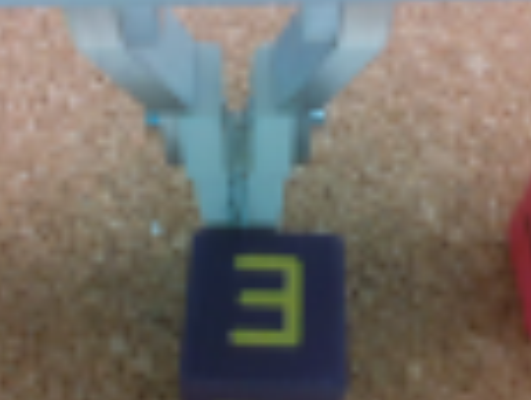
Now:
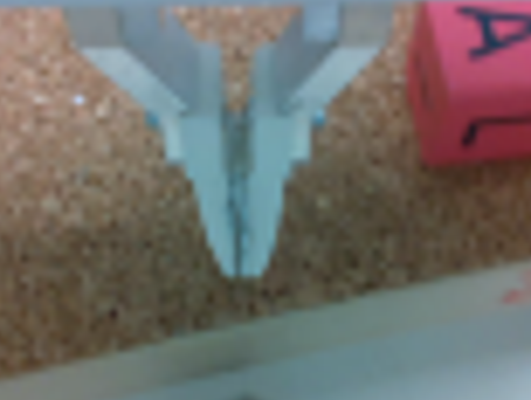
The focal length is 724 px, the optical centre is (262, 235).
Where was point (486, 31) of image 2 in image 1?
out of view
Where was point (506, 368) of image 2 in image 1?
out of view
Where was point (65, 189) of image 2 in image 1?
[136, 331]
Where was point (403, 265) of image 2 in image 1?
out of view
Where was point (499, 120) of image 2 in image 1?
out of view
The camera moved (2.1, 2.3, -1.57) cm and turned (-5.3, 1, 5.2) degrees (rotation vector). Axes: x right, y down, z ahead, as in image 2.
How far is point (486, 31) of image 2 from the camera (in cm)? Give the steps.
Same point in image 1: out of view, so can't triangulate
Depth by eye ~ 18.0 cm
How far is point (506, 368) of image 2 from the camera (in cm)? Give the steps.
Same point in image 1: out of view, so can't triangulate
Depth by eye ~ 29.2 cm
